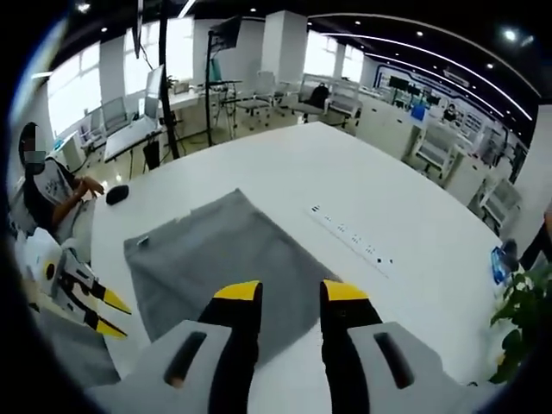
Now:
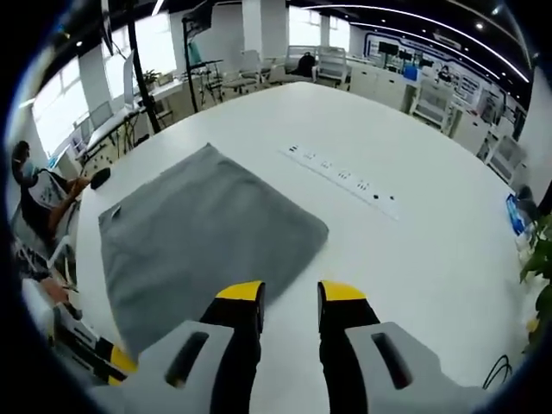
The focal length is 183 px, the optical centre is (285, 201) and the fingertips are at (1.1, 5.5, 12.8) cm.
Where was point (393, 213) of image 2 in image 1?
[393, 277]
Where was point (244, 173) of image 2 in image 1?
[274, 229]
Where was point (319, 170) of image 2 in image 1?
[336, 233]
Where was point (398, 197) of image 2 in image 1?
[396, 261]
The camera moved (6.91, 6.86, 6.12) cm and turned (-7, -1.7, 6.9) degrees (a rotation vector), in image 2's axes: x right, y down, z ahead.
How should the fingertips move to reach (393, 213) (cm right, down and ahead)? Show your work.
In image 1: (393, 277)
Lens distortion: too large to triangulate
Depth ~ 27.1 cm
Right of the camera ~ 18.3 cm
Down from the camera ~ 2.1 cm
Offset = (right, down, depth) - fingertips = (18.3, 2.1, 27.1) - (1.1, 5.5, 12.8) = (17.2, -3.4, 14.3) cm
Would closing now pinch that exact spot? no
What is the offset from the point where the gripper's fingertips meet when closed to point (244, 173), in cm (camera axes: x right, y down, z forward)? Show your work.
In image 1: (274, 229)
Lens distortion: small
Corrected for the turn = (274, 229) rotated by (7, 1.7, -6.9) degrees = (282, 207)
Shift in x = 282 - 244 = 38 px
Pixels from centre = 282 - 285 = -3 px
Depth = (focal length * move right - pixels from centre * move ahead) / shift = (183 * 6.91 - (-3) * 6.12) / 38 = (1264.53 - (-18.36)) / 38 = 1282.89 / 38 = 33.8 cm
Right of the camera ~ -7.9 cm
Down from the camera ~ -5.2 cm
Offset = (right, down, depth) - fingertips = (-7.9, -5.2, 33.8) - (1.1, 5.5, 12.8) = (-9.0, -10.7, 21.0) cm
Would closing now pinch that exact spot? no
